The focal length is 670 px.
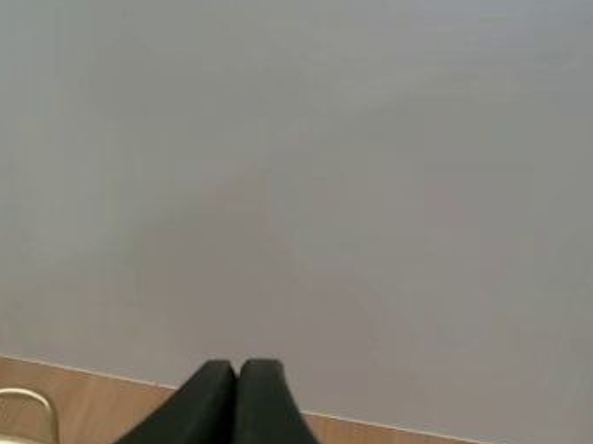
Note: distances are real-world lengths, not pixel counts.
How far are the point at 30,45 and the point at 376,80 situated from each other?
21.0 centimetres

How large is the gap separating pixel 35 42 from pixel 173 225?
0.148m

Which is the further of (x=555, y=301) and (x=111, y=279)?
(x=111, y=279)

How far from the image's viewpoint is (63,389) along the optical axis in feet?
1.894

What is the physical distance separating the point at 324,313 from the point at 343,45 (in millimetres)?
209

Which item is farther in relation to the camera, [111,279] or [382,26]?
[111,279]

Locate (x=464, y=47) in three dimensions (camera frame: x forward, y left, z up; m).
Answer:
(0.353, -0.090, 0.094)

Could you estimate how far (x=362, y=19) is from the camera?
355 millimetres

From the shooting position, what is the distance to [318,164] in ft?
1.368

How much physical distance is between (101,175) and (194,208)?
6.7 centimetres

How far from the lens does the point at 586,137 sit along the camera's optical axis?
1.213 feet

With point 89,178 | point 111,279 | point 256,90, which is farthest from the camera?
point 111,279

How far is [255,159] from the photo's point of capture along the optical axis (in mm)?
424

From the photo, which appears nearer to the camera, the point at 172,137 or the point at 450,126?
the point at 450,126

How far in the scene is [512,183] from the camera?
398 millimetres

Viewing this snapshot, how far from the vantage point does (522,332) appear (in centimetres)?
46.9

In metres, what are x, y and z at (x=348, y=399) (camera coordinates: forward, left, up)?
(0.550, -0.043, -0.145)

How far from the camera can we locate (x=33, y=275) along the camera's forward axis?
21.04 inches

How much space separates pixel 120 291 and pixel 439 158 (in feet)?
0.892

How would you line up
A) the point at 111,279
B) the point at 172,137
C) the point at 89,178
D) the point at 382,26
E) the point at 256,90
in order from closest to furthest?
the point at 382,26
the point at 256,90
the point at 172,137
the point at 89,178
the point at 111,279

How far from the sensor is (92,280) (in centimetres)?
52.4

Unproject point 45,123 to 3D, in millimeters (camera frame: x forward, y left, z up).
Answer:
(441, 164, 65)

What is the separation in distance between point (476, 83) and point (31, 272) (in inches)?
14.49
